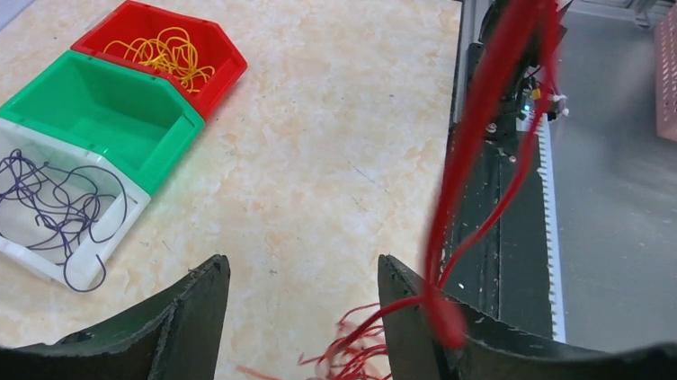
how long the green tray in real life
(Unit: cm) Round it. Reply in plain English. Roughly 19 centimeters at its longest.
